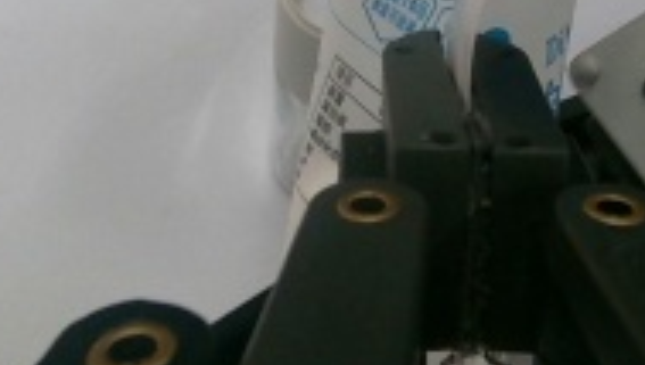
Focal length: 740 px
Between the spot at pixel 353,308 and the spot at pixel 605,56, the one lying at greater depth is the spot at pixel 605,56.
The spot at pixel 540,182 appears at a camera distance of 8.4 cm.
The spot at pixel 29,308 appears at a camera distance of 27.2 cm.
